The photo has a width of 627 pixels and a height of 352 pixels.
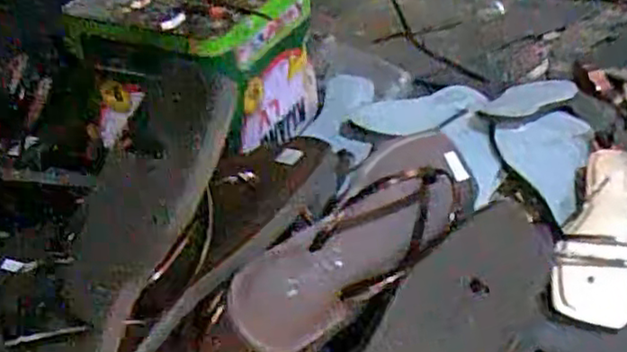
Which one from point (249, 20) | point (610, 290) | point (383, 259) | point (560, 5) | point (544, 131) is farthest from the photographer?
point (560, 5)

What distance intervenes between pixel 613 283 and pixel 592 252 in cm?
3.9

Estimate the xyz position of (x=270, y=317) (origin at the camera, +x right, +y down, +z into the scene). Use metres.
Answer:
(-0.027, 0.090, 0.424)

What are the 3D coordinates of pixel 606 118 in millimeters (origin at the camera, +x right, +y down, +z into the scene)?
(428, -84, 980)

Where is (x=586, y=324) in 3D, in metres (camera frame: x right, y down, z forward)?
(0.275, 0.150, 0.669)

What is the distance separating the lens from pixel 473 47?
124.8 cm

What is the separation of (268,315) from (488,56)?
94.2 cm

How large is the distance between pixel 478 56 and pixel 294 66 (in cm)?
47.2

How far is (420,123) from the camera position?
0.969 metres

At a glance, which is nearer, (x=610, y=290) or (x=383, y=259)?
(x=383, y=259)

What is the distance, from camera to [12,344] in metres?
0.388

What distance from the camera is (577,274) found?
70.6 centimetres

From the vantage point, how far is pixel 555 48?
1.236 meters

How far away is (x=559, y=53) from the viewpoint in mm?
1236

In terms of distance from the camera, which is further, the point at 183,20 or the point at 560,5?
the point at 560,5

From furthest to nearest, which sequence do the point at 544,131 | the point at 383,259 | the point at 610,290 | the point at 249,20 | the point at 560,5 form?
1. the point at 560,5
2. the point at 544,131
3. the point at 249,20
4. the point at 610,290
5. the point at 383,259

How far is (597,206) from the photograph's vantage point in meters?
0.763

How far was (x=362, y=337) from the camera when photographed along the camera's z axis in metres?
0.442

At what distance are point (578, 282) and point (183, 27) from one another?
515mm

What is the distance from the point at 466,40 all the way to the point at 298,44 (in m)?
0.478

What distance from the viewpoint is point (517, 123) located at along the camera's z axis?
93.2 centimetres

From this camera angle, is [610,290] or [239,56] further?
[239,56]

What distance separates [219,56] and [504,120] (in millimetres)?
406
